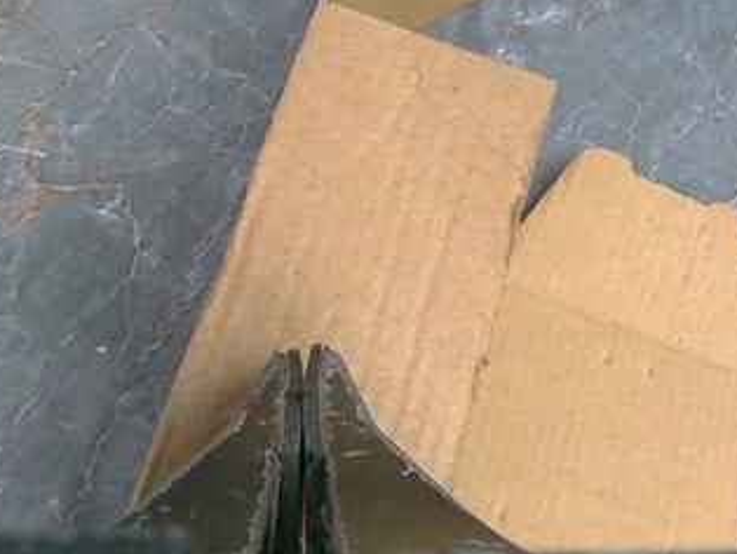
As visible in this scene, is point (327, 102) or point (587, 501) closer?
point (327, 102)

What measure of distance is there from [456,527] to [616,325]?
0.196m

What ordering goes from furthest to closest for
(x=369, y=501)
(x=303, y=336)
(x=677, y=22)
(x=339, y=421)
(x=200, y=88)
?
(x=677, y=22) → (x=200, y=88) → (x=303, y=336) → (x=339, y=421) → (x=369, y=501)

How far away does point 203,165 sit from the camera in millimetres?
257

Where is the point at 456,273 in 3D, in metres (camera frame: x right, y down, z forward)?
(0.015, -0.001, 0.163)

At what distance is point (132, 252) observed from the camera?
244 millimetres

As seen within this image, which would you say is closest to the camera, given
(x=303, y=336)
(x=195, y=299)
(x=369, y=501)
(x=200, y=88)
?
(x=369, y=501)

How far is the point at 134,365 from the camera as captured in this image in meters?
0.234

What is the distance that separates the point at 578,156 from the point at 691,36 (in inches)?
2.85

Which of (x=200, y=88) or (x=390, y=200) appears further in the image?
(x=200, y=88)

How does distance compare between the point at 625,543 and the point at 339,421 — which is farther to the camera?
the point at 625,543

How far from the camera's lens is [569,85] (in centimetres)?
29.7

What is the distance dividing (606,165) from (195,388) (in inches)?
7.04

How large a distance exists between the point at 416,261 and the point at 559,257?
0.118 metres

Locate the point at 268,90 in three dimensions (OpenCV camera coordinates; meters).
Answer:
(-0.030, -0.055, 0.270)

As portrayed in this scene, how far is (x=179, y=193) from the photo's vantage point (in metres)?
0.253

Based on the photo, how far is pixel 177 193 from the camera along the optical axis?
0.252 meters

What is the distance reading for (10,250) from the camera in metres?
0.236

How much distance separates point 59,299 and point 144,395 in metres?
0.034

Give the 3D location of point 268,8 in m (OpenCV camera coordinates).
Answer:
(-0.031, -0.083, 0.280)

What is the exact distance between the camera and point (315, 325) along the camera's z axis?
0.154 meters

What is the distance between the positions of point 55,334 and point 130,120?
2.56 inches

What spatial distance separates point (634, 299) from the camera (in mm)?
273
